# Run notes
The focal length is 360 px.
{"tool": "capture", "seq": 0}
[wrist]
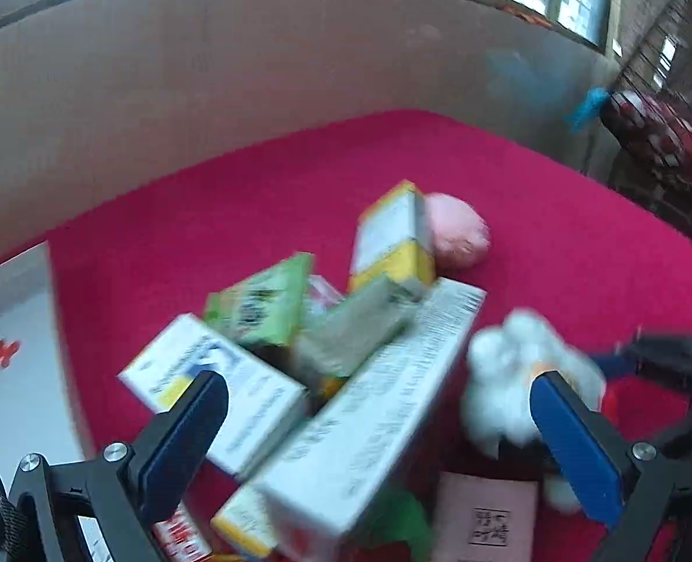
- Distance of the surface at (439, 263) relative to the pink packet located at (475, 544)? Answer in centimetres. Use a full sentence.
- Between the pink packet located at (475, 544) and the surface at (439, 263), the distance is 19.7 cm.
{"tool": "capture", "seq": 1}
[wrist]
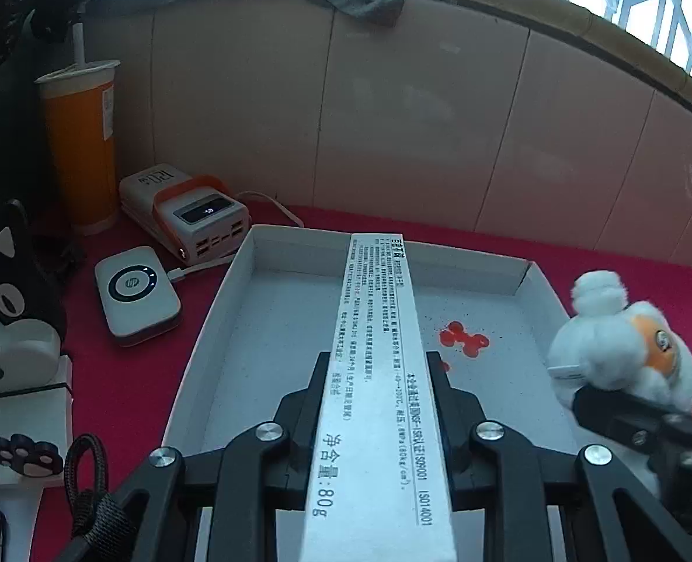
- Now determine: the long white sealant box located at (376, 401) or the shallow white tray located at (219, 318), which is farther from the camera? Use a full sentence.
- Of the long white sealant box located at (376, 401) and the shallow white tray located at (219, 318), the more distant from the viewpoint is the shallow white tray.
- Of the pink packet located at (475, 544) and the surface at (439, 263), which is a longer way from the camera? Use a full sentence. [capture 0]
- Seen from the camera, of the pink packet located at (475, 544) and the surface at (439, 263) the further one is the surface at (439, 263).
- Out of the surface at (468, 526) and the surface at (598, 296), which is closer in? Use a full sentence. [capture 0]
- Out of the surface at (468, 526) and the surface at (598, 296), closest to the camera is the surface at (468, 526).
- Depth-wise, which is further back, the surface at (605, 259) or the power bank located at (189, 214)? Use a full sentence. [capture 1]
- In terms of distance to the camera, between the surface at (605, 259) and the power bank located at (189, 214) the larger belongs to the surface at (605, 259).
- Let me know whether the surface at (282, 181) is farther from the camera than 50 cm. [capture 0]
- no
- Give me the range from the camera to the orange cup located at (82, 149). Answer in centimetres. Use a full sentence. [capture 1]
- From where the picture was taken, the orange cup located at (82, 149) is about 25.1 cm away.
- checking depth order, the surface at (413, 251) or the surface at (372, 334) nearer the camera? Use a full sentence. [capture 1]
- The nearer to the camera, of the surface at (413, 251) and the surface at (372, 334), is the surface at (372, 334).
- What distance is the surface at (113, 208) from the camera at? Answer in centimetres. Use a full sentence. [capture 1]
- In camera coordinates, the surface at (113, 208) has a depth of 31.8 cm.
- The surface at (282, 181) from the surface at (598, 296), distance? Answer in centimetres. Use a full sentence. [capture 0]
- Between the surface at (282, 181) and the surface at (598, 296), the distance is 34.3 cm.
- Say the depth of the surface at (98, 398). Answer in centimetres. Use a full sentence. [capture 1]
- The distance between the camera and the surface at (98, 398) comes out to 18.4 cm.
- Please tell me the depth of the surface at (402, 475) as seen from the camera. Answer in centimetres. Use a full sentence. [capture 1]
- The camera is separated from the surface at (402, 475) by 6.5 cm.
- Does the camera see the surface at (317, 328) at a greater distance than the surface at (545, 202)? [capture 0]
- no
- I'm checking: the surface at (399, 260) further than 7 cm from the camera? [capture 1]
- yes
